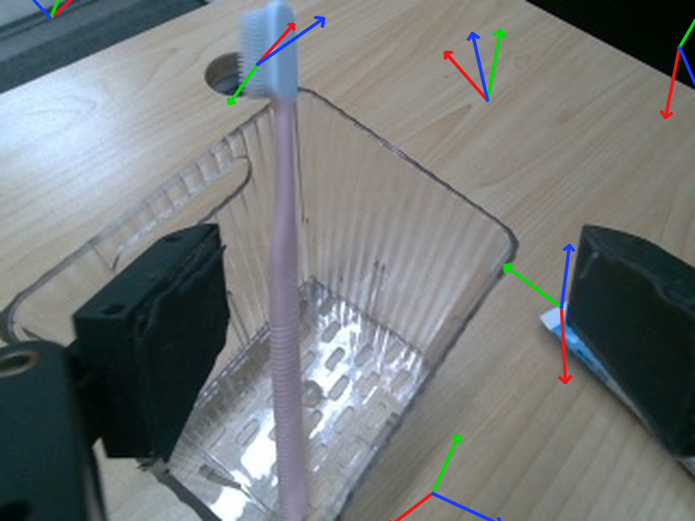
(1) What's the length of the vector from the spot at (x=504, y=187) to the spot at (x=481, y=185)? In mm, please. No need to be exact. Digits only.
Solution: 15
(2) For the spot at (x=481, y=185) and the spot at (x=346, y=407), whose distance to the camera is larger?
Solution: spot at (x=481, y=185)
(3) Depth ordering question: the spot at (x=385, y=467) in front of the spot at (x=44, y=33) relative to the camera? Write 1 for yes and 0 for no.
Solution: 1
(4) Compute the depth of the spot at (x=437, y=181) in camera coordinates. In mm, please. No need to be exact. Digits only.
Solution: 147
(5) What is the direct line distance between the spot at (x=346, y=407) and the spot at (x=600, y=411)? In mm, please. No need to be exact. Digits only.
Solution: 122
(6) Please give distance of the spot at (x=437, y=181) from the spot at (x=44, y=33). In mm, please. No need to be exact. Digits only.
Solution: 1535
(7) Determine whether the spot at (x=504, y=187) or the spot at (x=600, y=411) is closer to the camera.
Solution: spot at (x=600, y=411)
